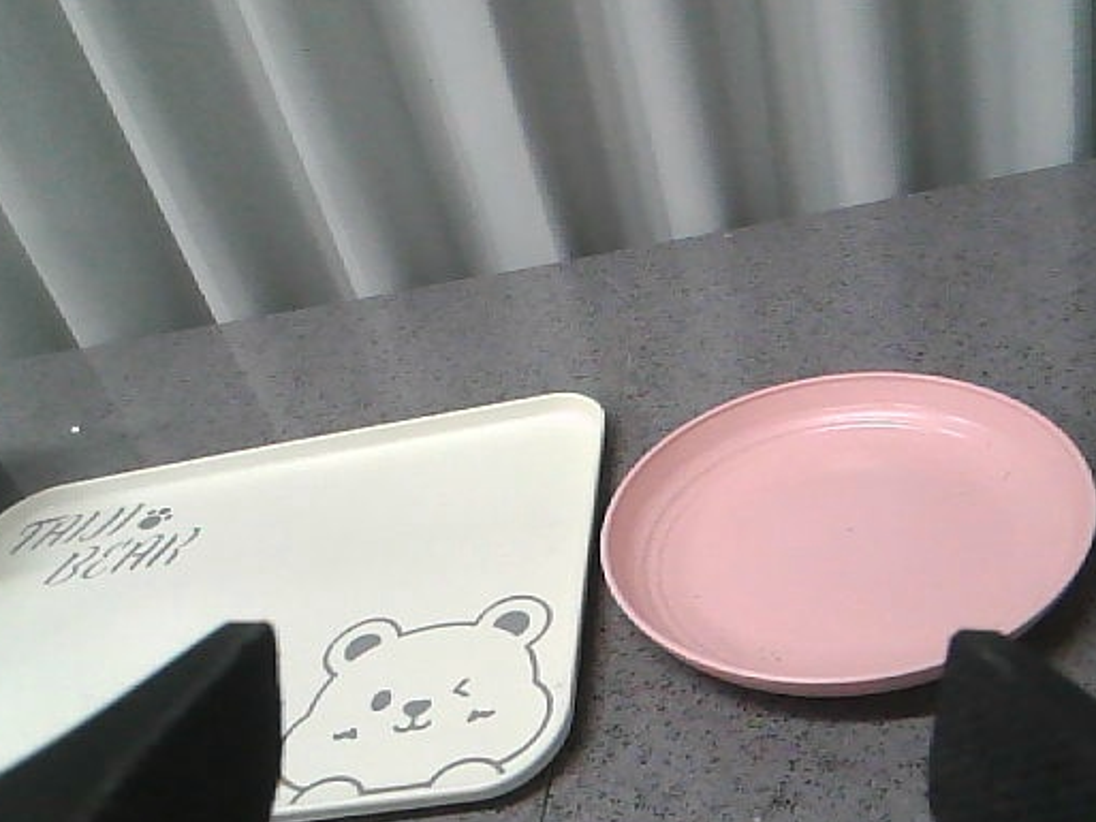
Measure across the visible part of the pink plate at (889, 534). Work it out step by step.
Real size ≈ 18.9 cm
Endpoints: (603, 534), (1092, 534)
Apparent size = 1092 - 603 = 489 px
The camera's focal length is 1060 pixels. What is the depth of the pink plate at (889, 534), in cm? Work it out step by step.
Distance = focal length * real size / apparent size = 1060 * 18.9 / 489 = 41.0 cm
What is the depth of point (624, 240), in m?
0.803
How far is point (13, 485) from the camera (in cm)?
68.6
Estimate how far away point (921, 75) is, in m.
0.726
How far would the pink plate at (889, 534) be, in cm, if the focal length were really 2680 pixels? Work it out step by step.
Distance = focal length * real size / apparent size = 2680 * 18.9 / 489 = 103.6 cm
